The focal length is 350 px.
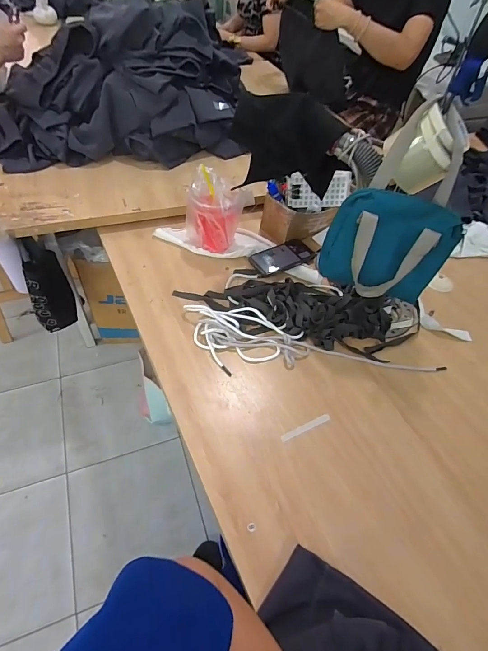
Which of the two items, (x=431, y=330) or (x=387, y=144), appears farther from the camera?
(x=431, y=330)

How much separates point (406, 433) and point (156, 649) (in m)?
0.493

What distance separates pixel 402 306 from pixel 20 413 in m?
1.394

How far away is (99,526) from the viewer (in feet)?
3.682

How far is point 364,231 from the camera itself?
1.838 ft

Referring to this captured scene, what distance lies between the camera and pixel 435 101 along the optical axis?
502mm

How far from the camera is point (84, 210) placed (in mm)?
852

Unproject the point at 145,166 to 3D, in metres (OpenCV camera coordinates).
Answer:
(-0.293, -0.472, 1.024)

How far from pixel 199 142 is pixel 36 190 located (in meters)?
0.473

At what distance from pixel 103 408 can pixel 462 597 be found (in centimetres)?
124.4

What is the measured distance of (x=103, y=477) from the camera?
3.984ft

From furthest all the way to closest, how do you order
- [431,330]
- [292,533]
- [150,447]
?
[150,447], [431,330], [292,533]

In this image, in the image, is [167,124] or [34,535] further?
[34,535]

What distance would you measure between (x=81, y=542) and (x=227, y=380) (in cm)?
87.7

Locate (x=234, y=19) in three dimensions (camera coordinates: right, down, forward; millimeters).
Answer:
(-52, -1751, 1989)

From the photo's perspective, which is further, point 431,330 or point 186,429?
point 431,330

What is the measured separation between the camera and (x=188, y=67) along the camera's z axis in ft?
3.246

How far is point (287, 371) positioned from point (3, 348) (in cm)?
144.2

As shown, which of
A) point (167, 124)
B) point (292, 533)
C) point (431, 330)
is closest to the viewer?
point (292, 533)

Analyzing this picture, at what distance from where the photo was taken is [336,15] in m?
1.059

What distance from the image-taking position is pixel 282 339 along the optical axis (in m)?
0.694

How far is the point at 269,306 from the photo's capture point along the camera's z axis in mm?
701

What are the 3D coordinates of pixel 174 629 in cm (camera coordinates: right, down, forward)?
(-5.2, 22.5, 26.0)
